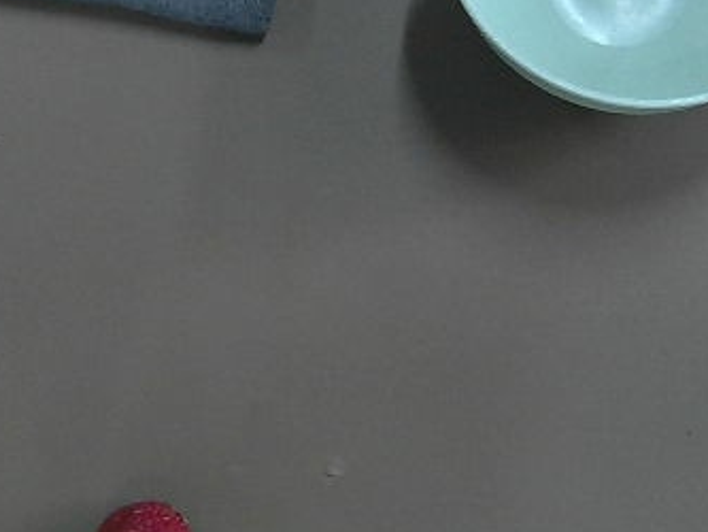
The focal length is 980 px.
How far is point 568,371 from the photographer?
1.146ft

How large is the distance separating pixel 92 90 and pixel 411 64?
123 mm

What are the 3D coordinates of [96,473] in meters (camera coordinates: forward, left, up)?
(0.363, 0.092, -0.074)

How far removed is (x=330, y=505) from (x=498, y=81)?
6.55 inches

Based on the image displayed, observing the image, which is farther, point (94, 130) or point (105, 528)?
point (94, 130)

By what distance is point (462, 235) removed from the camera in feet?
1.178

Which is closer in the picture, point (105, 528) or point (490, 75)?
point (105, 528)

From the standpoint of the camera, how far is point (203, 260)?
368 mm

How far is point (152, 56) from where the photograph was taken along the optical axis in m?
0.379

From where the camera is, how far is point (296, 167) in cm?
36.8

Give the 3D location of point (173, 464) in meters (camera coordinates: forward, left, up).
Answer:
(0.360, 0.064, -0.071)

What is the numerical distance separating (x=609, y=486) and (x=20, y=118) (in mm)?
258

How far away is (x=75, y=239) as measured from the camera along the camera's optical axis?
1.227 ft

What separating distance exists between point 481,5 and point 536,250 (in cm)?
9.0

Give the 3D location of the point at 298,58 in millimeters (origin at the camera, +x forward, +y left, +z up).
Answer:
(373, 21, 79)

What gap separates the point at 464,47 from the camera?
0.367 meters

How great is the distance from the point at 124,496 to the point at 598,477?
6.63 inches

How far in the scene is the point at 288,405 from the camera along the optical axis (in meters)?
0.358

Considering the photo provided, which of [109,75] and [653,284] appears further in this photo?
[109,75]

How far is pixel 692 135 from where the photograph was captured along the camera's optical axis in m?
0.354
